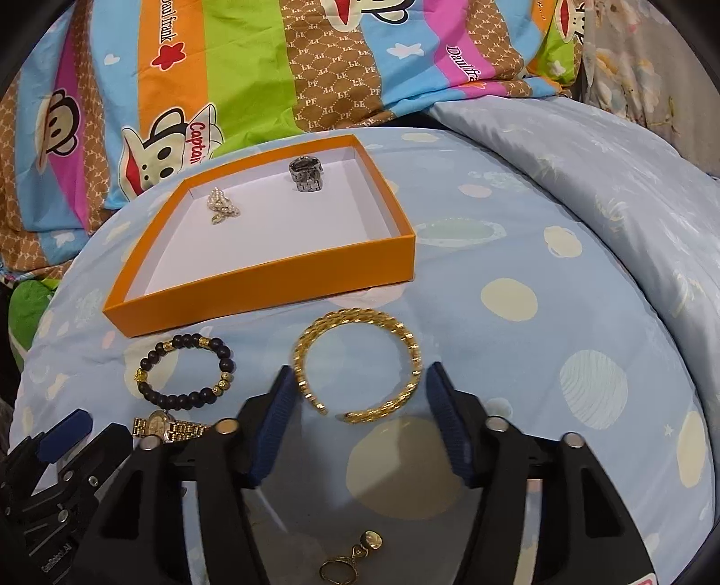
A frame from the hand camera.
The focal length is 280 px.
Give me the range from the camera to point 217,120. Somewhere near 33.8 cm.
Point 496,339 closer than 20 cm to the lens? Yes.
What's the as-the-crow-flies distance from point 263,232 to point 410,534? Just about 21.6 cm.
Quick one: point 171,339 or point 263,232, which is farther out from the camera? Point 263,232.
What's nearer the camera in this picture, point 592,219 or point 407,261? Should be point 407,261.
Could you work out the distance between point 407,261 and point 592,219? Approximately 17.9 cm.
What depth does the camera see point 410,534 at? Estimated at 7.8 cm.
